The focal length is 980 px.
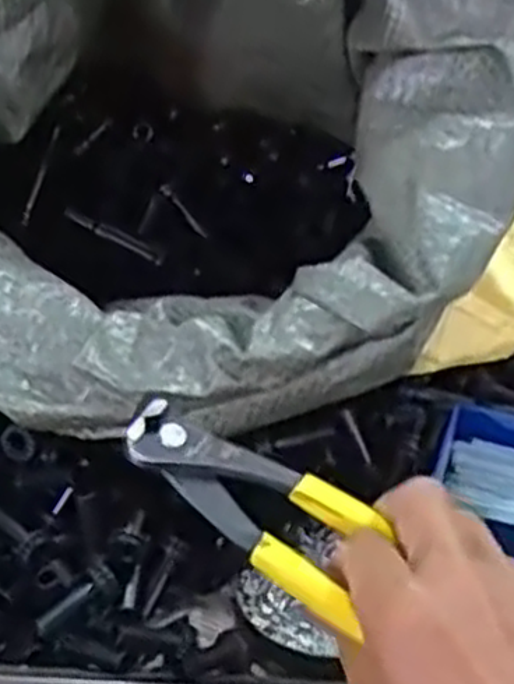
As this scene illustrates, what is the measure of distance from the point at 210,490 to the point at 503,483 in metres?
0.178

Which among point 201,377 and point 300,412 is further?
point 300,412

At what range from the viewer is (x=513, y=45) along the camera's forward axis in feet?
1.410

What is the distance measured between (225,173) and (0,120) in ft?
0.507

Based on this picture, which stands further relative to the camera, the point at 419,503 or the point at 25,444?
the point at 25,444

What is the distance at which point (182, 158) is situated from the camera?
0.635m

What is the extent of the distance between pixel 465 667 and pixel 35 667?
0.190m

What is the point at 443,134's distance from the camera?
0.433m

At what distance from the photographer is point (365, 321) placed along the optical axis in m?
0.420

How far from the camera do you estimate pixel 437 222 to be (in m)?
0.425

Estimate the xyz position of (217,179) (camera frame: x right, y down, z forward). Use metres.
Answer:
(-0.026, -0.104, 0.633)

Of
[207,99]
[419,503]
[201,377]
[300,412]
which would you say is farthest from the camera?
[207,99]

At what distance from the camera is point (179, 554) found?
43.4 centimetres

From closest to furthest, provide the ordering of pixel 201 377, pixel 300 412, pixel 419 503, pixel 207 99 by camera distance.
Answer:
pixel 419 503
pixel 201 377
pixel 300 412
pixel 207 99

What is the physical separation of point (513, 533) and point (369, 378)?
0.309 ft

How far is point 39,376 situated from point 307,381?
12.0 centimetres

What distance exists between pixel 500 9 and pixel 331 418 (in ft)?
0.643

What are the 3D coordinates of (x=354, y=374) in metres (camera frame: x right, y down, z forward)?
(0.044, 0.015, 0.447)

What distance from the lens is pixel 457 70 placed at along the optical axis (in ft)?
1.456

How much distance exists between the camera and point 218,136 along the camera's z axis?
0.650 meters

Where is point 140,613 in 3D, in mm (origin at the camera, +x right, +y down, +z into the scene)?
(-51, 119, 419)

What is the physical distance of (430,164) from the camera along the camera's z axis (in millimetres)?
434

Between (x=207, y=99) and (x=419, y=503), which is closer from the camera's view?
(x=419, y=503)
